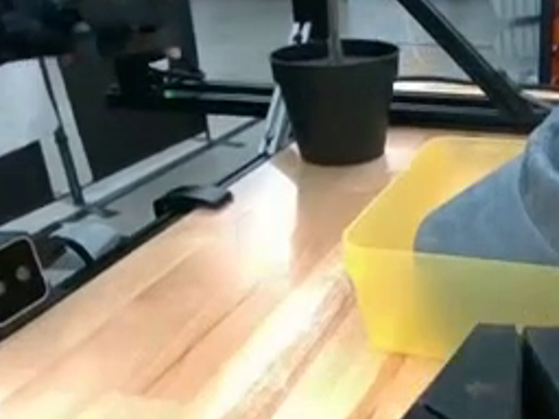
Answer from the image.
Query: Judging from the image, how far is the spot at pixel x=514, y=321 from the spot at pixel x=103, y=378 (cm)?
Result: 22.0 cm
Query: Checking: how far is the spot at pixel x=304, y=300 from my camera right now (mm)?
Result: 451 mm
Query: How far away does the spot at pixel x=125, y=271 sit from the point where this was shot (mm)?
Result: 516 mm
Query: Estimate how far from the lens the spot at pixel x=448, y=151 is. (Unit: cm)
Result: 50.1 cm
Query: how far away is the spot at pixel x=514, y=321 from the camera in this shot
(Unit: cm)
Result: 33.6 cm
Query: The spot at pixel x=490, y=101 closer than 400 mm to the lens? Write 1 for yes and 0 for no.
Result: 0
